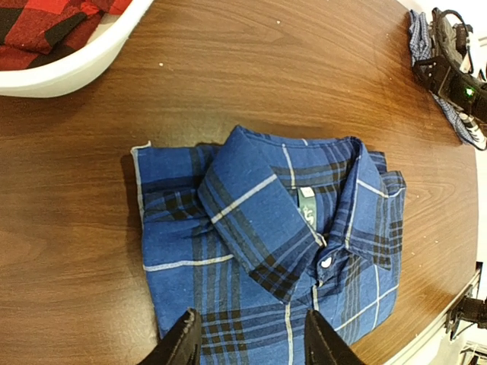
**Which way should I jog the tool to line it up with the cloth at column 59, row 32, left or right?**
Left.

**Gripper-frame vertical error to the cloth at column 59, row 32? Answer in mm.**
Up by 139 mm.

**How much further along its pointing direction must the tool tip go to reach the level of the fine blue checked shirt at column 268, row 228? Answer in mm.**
About 77 mm.

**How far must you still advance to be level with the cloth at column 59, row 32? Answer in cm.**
About 9.7 cm.

